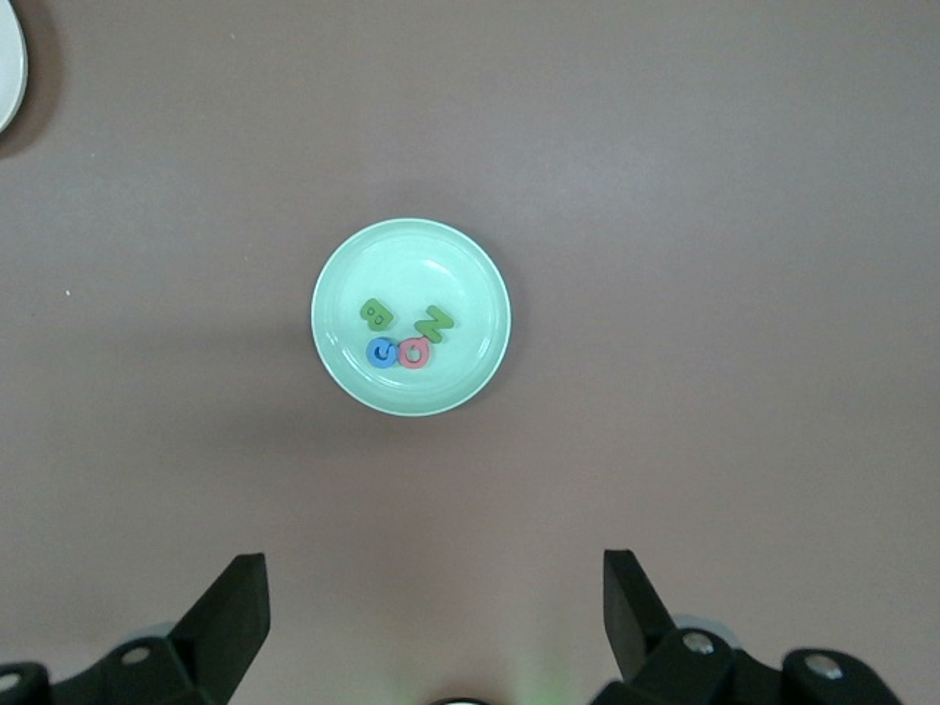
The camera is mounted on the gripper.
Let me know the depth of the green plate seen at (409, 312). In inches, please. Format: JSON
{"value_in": 22.9}
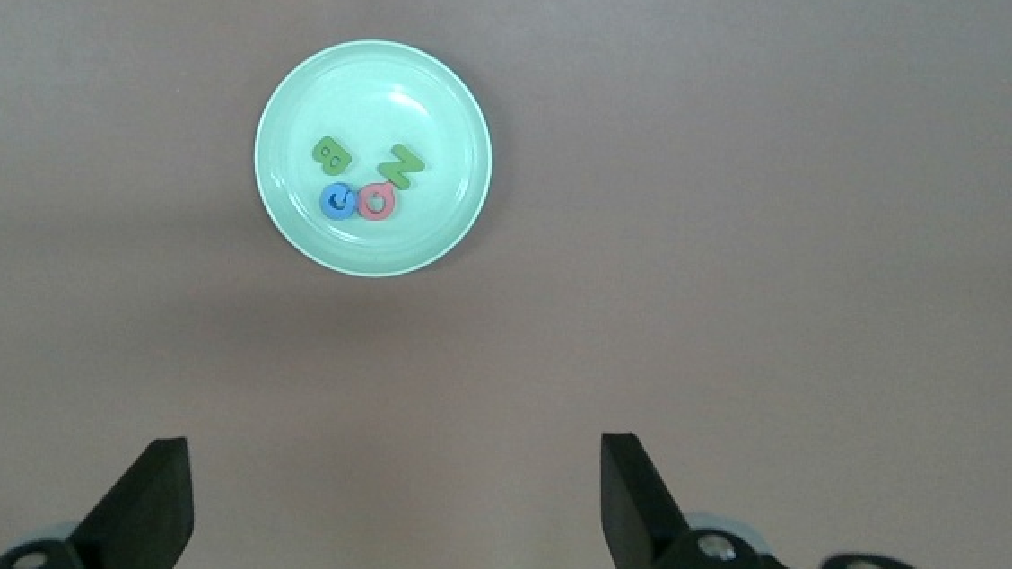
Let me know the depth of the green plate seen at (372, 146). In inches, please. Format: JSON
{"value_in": 23.5}
